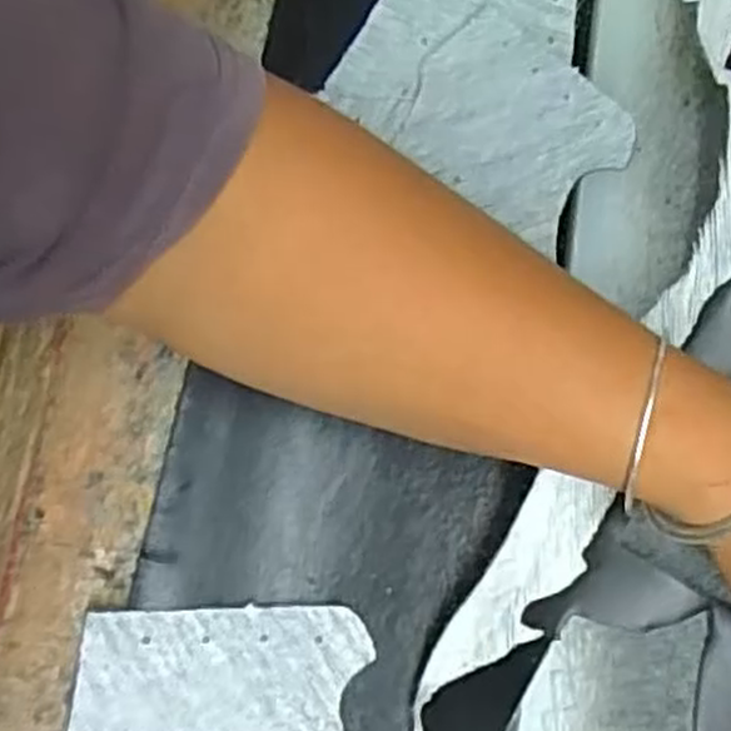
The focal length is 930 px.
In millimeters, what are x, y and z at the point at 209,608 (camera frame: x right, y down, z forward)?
(-53, 87, 369)

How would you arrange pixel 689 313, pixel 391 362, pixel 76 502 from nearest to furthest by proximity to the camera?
1. pixel 391 362
2. pixel 689 313
3. pixel 76 502

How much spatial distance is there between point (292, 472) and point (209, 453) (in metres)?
0.032

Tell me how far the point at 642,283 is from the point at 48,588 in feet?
0.808

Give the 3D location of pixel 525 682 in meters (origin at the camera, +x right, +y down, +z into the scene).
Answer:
(0.058, 0.109, 0.335)

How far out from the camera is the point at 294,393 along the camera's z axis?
31.3 cm

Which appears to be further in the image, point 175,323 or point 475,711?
point 475,711

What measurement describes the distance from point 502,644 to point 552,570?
0.101 feet

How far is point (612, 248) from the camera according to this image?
0.353m

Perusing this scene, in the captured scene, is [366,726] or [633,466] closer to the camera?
[633,466]

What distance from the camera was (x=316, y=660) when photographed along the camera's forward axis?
1.218 ft

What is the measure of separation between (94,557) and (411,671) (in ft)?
0.410

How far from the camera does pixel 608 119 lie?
0.352 meters

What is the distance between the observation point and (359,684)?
0.375 meters

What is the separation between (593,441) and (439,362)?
0.054m

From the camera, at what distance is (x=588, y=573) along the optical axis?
0.336 metres

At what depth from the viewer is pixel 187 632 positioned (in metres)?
0.366

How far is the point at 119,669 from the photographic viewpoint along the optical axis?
0.361 meters

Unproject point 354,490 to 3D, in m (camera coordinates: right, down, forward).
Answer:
(-0.001, 0.048, 0.381)

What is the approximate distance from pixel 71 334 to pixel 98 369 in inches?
0.67

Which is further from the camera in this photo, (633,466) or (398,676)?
(398,676)

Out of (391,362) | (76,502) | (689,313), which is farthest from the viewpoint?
(76,502)

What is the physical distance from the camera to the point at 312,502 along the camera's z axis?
0.381 meters
